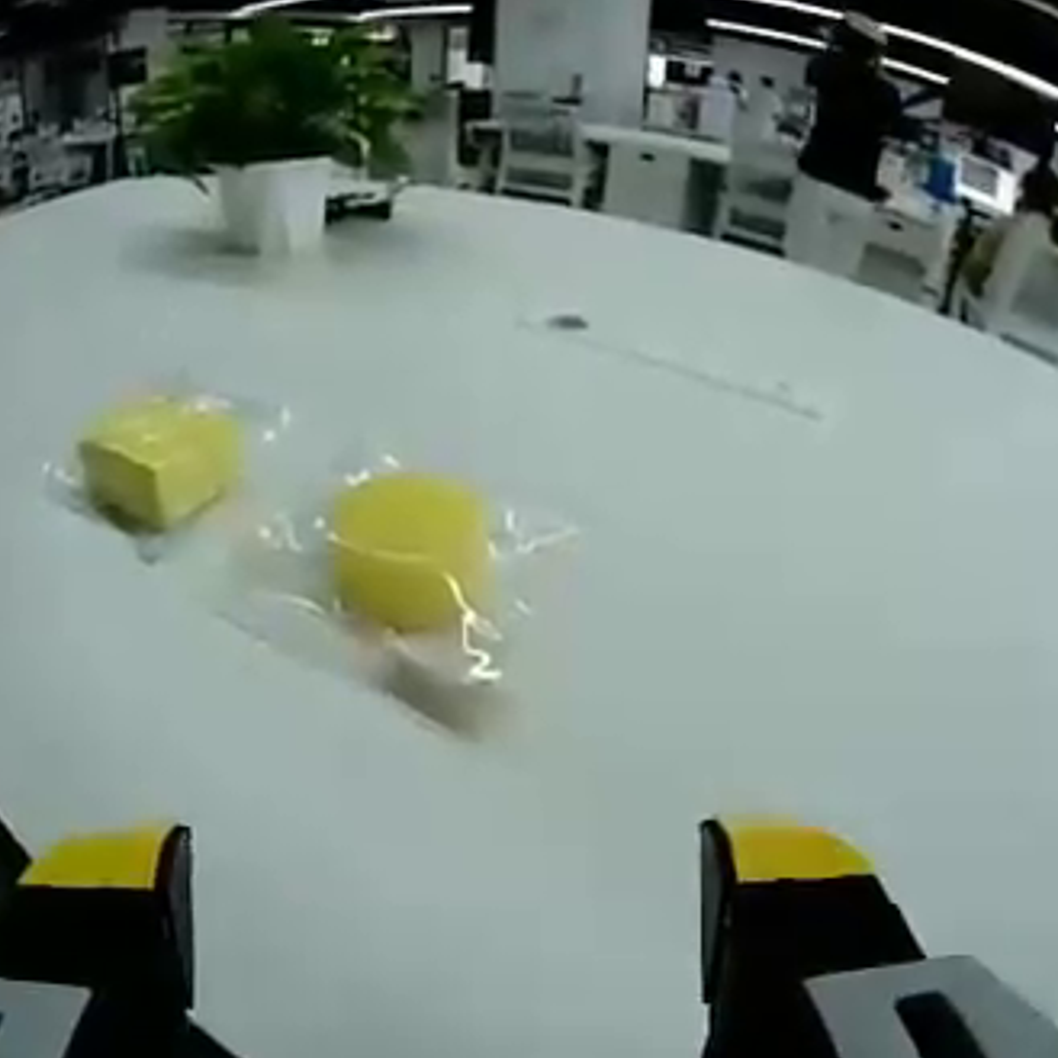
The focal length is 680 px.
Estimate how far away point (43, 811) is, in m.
0.22
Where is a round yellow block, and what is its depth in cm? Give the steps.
Pixel: (406, 529)
Edge pixels: (332, 553), (487, 553)
Size in the image = 487 - 332 = 155 px
Real size: about 6.9 cm
Depth = focal length * real size / size in the image = 680 * 6.9 / 155 = 30.3 cm
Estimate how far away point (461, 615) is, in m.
0.30
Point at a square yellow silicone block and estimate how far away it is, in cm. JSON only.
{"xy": [162, 461], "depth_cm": 34.5}
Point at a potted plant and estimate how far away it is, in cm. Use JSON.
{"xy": [268, 107], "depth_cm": 66.6}
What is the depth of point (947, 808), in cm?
21.8
